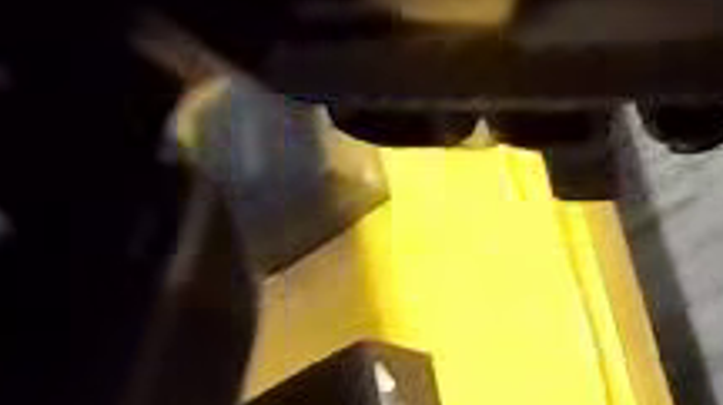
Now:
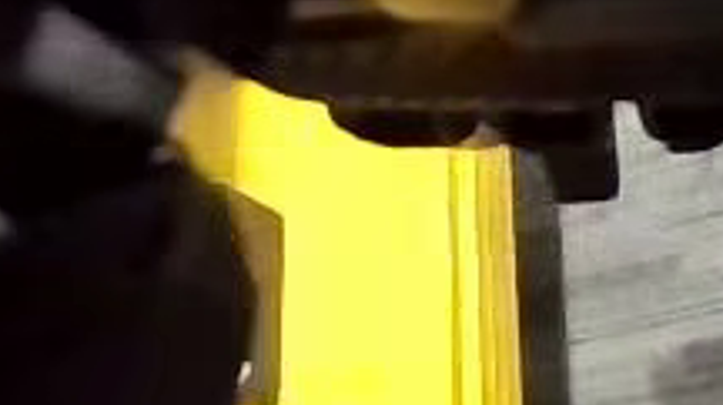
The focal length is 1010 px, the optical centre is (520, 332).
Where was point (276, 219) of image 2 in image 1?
[424, 358]
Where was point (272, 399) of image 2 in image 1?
out of view
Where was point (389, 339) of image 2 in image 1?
out of view
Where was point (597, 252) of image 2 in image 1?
out of view
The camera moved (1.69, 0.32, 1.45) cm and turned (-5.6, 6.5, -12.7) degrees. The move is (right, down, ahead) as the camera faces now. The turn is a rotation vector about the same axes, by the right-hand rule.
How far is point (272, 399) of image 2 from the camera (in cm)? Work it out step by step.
Same point in image 1: out of view, so can't triangulate
Depth ≈ 50.7 cm
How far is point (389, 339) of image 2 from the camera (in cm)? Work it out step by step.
Same point in image 1: out of view, so can't triangulate
Depth ≈ 49.0 cm
